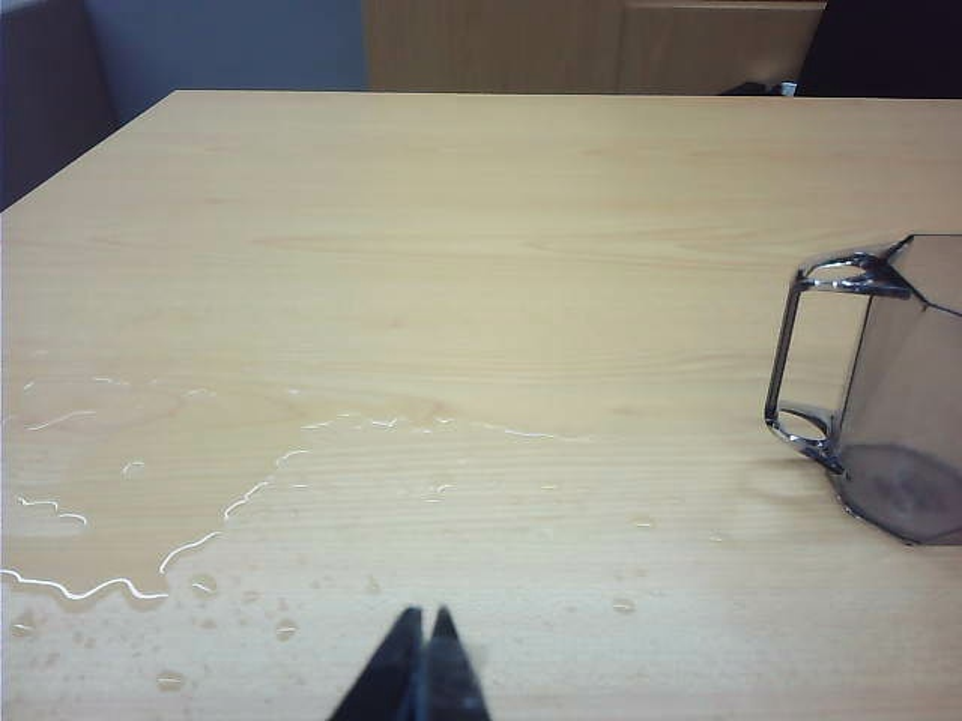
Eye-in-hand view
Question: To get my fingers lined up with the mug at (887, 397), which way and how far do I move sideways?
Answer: Right 5.9 inches

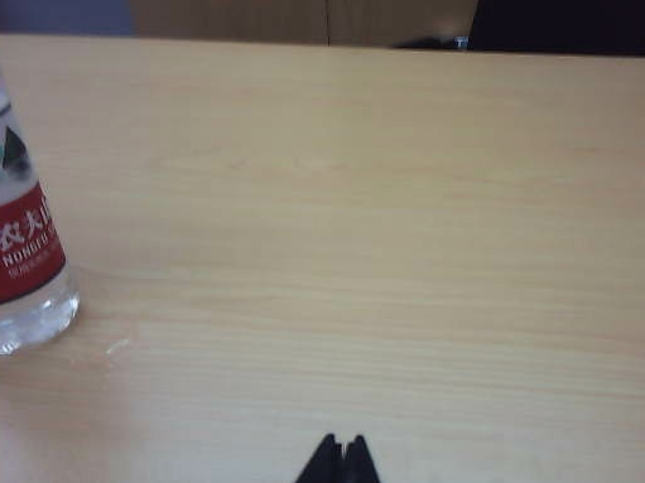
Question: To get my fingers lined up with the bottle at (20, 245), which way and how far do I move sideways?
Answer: Left 7.1 inches

